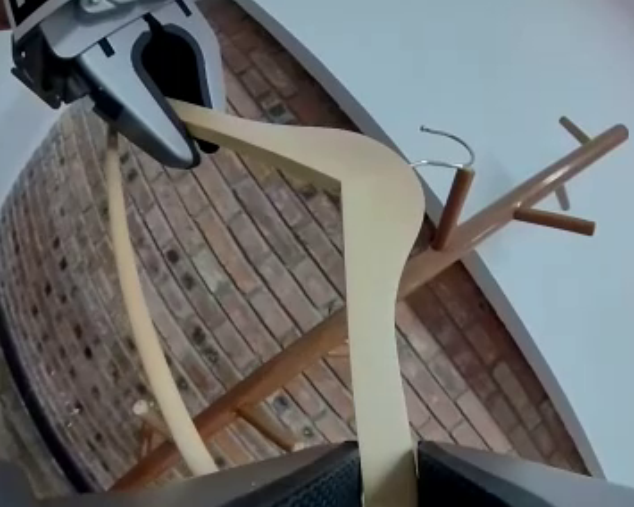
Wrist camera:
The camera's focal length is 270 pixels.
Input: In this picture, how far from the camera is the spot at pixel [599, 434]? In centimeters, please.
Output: 30.6 centimeters
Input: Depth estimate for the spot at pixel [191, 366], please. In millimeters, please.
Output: 625 millimeters
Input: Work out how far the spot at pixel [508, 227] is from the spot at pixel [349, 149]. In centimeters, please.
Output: 43.9 centimeters
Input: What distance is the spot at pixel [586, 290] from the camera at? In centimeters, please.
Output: 37.6 centimeters
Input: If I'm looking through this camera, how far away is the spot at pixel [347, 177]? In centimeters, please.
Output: 13.8 centimeters
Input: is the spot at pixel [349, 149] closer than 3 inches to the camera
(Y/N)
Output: N
